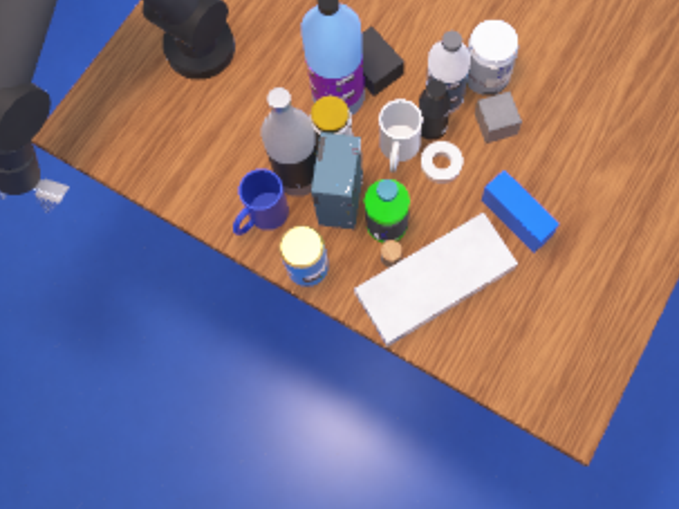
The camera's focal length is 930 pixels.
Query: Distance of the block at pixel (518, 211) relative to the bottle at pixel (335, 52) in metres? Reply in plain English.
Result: About 0.38 meters apart.
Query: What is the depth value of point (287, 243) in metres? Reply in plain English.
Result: It's 1.38 meters away.
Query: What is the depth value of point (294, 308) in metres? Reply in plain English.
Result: I'd estimate 2.38 meters.
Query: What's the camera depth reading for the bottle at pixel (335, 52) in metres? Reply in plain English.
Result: Around 1.34 meters.
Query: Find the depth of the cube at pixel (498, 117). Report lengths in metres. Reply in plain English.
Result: 1.49 meters, roughly.
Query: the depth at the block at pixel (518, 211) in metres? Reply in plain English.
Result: About 1.44 meters.
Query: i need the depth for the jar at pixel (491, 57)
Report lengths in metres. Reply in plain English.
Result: 1.44 meters.
